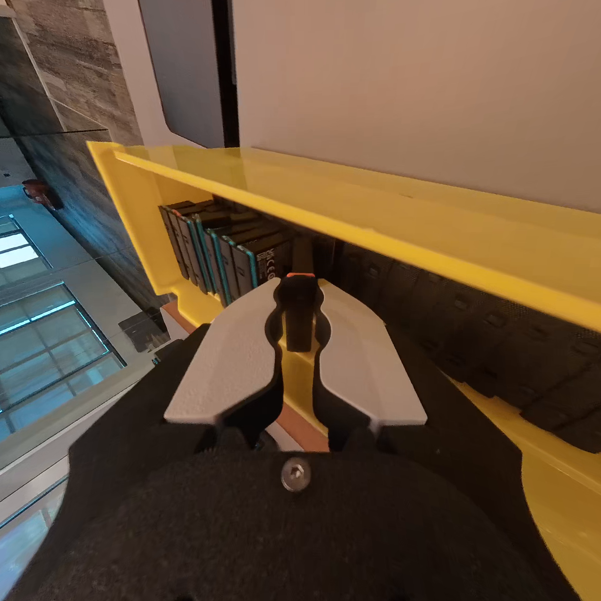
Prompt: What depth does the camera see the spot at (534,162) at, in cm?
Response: 10.4 centimeters

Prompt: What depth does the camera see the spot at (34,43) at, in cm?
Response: 210.6 centimeters

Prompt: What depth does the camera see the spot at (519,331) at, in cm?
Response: 10.0 centimeters

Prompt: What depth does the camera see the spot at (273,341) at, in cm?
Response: 10.4 centimeters

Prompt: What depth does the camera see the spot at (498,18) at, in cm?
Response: 9.2 centimeters

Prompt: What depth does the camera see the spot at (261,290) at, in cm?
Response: 11.3 centimeters

